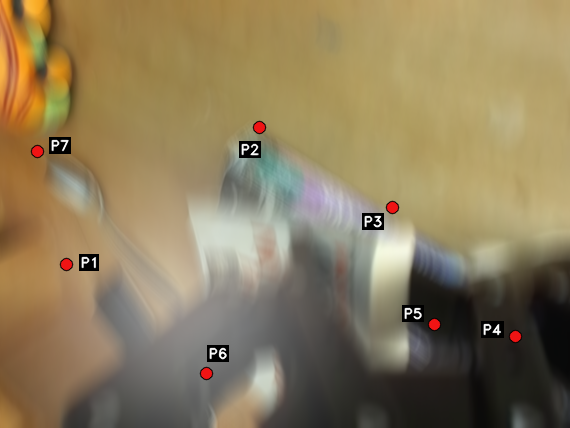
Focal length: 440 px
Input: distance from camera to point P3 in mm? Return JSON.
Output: {"result_mm": 249}
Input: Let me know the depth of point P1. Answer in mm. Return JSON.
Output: {"result_mm": 490}
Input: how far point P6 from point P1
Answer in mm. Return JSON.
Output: {"result_mm": 452}
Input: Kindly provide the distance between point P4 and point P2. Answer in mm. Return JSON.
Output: {"result_mm": 204}
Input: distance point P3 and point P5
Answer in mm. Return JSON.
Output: {"result_mm": 146}
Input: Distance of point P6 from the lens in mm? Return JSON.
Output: {"result_mm": 104}
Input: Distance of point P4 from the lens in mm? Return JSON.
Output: {"result_mm": 98}
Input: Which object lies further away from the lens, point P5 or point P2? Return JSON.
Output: {"result": "point P2"}
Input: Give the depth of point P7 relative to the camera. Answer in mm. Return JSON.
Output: {"result_mm": 446}
